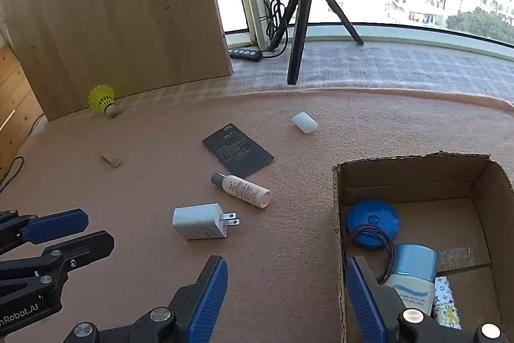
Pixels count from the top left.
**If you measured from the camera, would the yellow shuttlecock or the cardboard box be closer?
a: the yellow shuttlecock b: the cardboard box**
b: the cardboard box

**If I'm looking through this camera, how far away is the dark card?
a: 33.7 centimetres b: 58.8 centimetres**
a: 33.7 centimetres

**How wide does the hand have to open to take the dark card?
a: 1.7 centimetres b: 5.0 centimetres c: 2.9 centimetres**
b: 5.0 centimetres

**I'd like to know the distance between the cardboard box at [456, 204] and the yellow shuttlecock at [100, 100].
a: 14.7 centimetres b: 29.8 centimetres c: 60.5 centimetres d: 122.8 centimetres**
c: 60.5 centimetres

